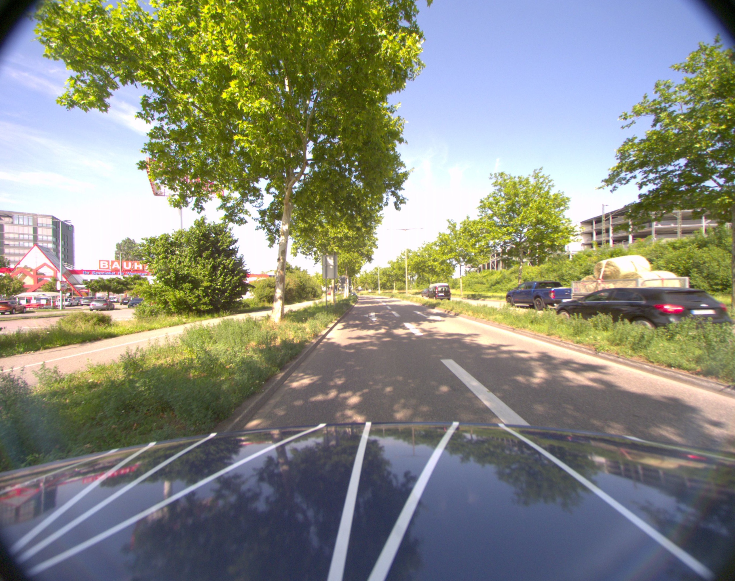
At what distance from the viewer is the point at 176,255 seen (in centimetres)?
1673

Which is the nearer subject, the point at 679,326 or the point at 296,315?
the point at 679,326

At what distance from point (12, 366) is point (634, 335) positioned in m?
13.9

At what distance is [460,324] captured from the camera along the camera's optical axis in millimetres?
11548

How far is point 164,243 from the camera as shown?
54.6ft

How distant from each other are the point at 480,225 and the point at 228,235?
78.5ft

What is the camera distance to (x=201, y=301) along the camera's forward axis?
54.1 feet

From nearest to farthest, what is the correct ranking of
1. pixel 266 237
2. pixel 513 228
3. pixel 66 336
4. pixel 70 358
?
pixel 70 358 < pixel 66 336 < pixel 266 237 < pixel 513 228

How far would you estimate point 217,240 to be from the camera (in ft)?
57.9

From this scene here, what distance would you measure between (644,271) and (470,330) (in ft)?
22.6

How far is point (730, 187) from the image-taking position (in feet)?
39.2

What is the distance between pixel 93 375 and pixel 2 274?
5538 mm

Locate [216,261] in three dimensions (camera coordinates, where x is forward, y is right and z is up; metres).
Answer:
(17.11, -10.13, 2.09)

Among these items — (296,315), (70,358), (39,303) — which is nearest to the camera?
(70,358)

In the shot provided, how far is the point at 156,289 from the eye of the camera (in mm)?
14057

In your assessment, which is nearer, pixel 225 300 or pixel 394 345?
pixel 394 345

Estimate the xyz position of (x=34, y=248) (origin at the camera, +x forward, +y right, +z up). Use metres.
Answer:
(64.11, -83.12, 11.08)

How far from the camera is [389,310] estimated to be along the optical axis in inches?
780

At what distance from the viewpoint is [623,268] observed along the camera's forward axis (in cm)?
1048

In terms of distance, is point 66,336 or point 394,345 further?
point 66,336

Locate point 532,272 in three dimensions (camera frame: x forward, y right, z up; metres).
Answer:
(48.74, 30.82, 4.01)

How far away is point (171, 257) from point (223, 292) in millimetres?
3714

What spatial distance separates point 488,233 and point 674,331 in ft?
70.1
